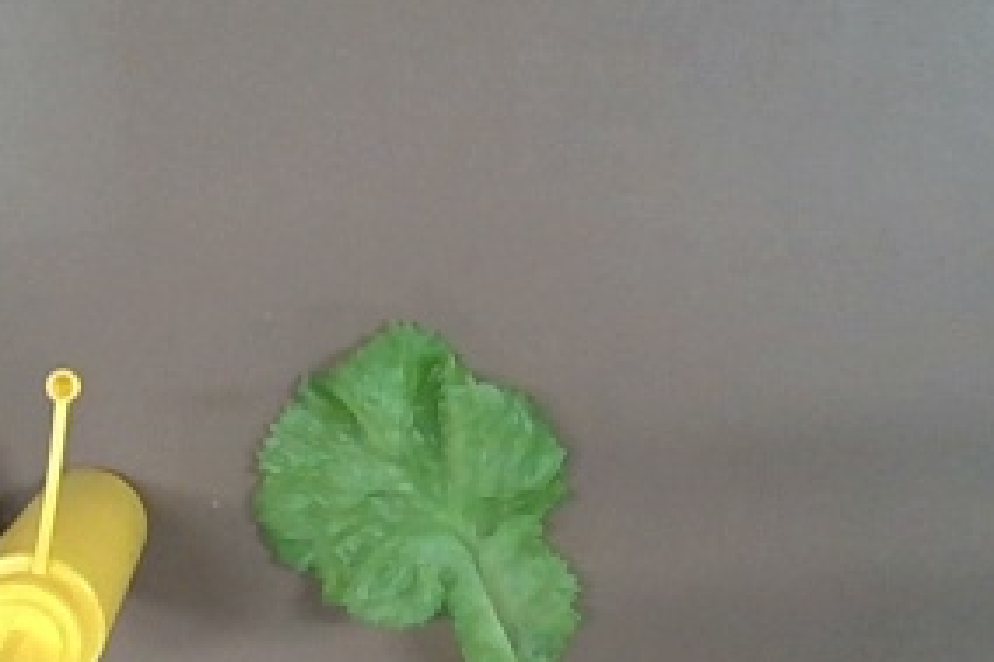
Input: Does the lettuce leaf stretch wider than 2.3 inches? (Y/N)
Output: Y.
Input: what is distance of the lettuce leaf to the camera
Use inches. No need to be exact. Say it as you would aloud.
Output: Twenty-two inches.
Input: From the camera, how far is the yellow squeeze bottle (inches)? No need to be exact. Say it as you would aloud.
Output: Sixteen inches.
